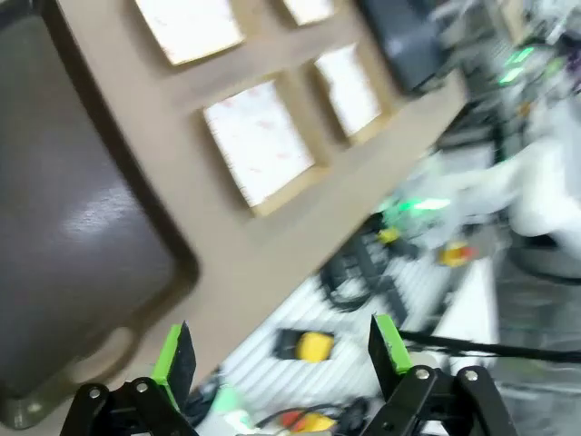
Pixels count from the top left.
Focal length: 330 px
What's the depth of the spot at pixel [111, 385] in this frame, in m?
The spot at pixel [111, 385] sits about 0.265 m away.
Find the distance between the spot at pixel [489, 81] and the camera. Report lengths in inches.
I'd say 71.6 in.
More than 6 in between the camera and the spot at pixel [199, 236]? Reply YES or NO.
YES
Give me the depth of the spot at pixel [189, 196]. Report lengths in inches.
It's 13.8 in away.
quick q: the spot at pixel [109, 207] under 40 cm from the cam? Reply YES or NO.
YES
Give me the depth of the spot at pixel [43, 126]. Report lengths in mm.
Maybe 249 mm.
